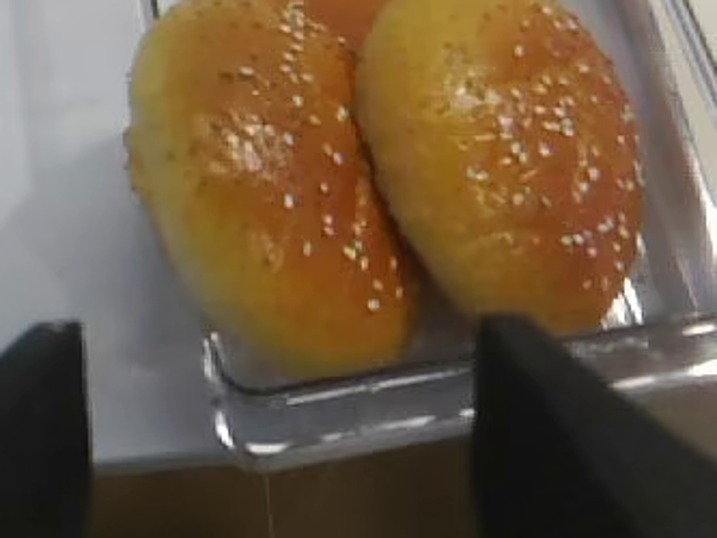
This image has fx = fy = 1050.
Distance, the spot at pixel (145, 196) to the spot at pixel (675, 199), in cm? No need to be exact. 15 cm
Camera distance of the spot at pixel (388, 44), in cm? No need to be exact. 23 cm
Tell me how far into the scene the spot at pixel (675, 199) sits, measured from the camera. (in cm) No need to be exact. 29 cm
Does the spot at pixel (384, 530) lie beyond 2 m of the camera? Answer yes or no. no
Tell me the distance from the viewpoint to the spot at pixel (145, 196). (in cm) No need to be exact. 21 cm
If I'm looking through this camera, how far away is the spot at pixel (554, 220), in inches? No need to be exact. 9 in
